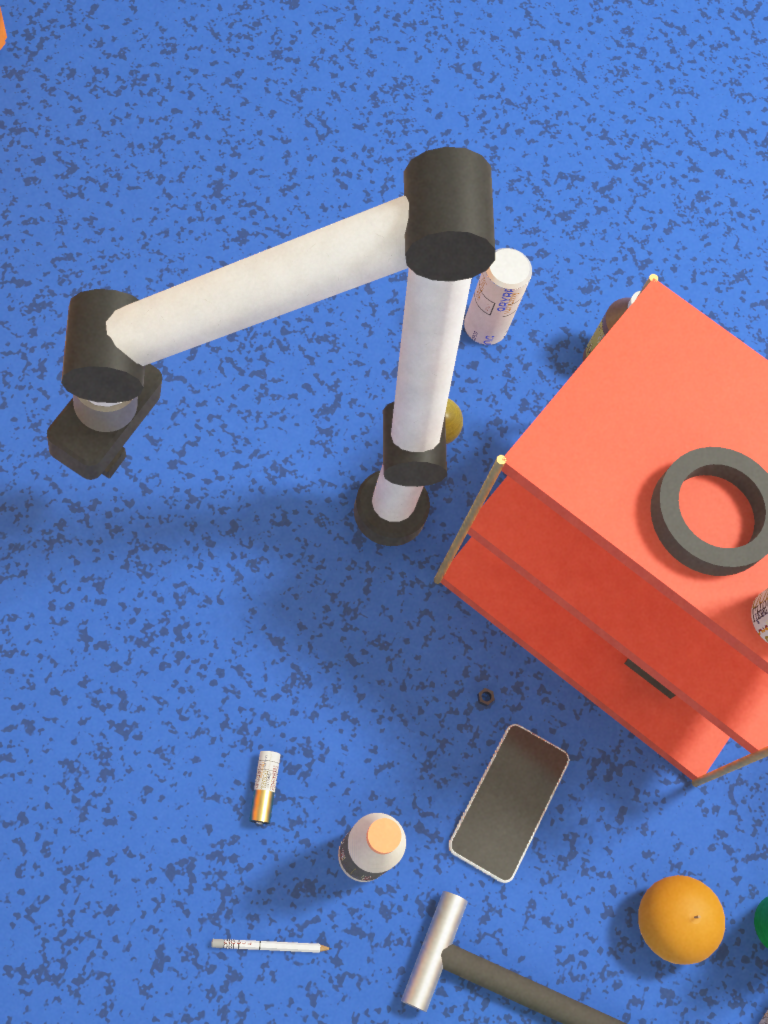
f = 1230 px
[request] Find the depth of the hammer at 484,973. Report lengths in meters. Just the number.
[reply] 1.19
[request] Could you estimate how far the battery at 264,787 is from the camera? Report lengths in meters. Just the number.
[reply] 1.23
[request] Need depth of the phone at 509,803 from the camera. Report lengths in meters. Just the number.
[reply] 1.27
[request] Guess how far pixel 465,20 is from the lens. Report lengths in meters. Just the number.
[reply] 1.65
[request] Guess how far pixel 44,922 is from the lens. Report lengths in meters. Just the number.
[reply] 1.18
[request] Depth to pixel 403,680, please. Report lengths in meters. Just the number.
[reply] 1.31
